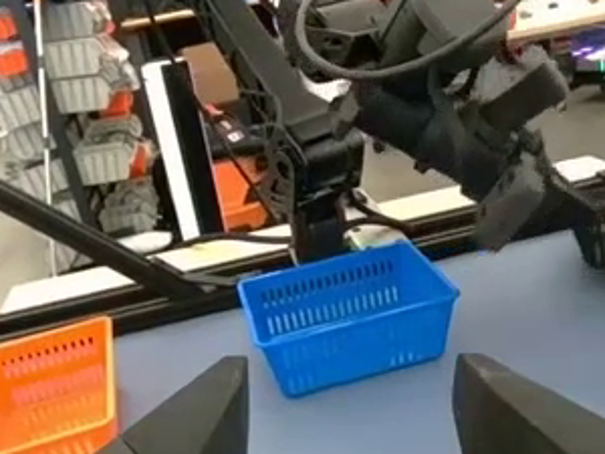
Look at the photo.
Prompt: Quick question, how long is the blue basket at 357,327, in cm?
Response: Approx. 16.5 cm

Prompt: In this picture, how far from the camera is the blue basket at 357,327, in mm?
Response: Approx. 454 mm

